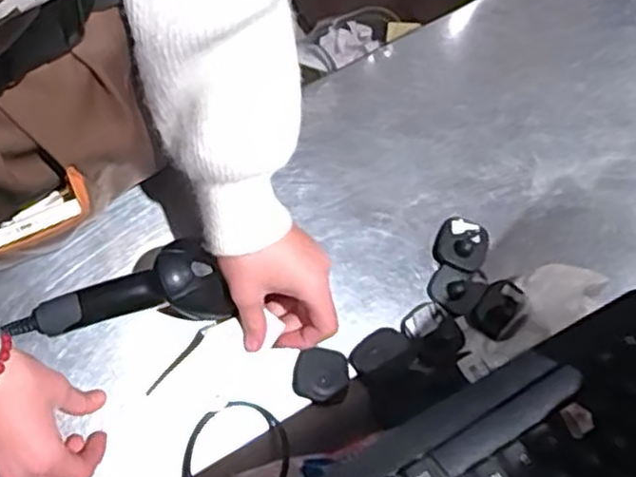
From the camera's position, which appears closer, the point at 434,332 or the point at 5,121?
the point at 5,121

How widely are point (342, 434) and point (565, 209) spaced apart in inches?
11.08

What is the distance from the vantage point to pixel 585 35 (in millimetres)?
745

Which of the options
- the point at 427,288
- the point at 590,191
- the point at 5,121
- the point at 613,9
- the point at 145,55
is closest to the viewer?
the point at 5,121

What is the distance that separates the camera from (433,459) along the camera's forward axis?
40.1 centimetres

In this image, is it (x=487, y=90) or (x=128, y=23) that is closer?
(x=128, y=23)

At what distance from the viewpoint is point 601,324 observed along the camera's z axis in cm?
46.0

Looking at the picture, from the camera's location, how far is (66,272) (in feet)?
1.875

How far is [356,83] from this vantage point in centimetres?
66.8

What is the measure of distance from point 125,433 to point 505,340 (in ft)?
1.058

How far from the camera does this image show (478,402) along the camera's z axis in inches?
17.22

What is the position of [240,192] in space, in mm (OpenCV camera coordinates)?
(-54, -32, 490)

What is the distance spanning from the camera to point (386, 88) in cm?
67.5

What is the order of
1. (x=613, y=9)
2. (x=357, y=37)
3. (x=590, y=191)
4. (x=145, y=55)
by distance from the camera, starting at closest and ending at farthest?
(x=145, y=55)
(x=590, y=191)
(x=613, y=9)
(x=357, y=37)

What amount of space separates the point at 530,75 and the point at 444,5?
1.741ft

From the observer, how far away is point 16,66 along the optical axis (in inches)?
14.78

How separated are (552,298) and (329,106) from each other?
249 millimetres

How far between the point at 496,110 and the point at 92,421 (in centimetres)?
45.2

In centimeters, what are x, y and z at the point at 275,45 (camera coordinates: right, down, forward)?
(-3.0, -12.5, 46.8)

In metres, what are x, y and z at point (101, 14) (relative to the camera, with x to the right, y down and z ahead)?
(-0.134, -0.138, 0.426)

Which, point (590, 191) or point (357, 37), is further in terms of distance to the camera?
point (357, 37)

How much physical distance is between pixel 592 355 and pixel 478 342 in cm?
17.7

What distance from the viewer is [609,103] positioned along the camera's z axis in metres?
0.717
